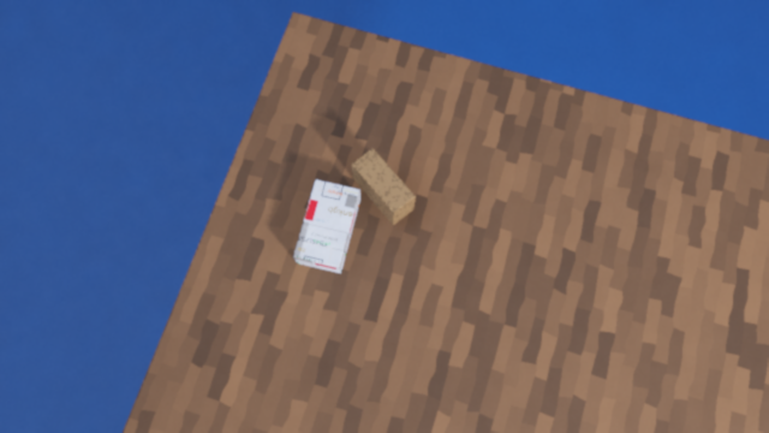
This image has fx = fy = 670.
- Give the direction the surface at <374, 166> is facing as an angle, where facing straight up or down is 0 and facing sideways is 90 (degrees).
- 0 deg.
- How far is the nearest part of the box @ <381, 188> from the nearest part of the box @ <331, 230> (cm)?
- 0.7 cm.
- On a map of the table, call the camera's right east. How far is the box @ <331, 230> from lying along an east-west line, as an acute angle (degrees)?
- 77 deg.
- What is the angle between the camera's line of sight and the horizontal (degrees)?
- 72 deg.
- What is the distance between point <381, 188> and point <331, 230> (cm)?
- 6.0 cm.
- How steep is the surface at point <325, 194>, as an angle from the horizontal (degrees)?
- 0 deg.
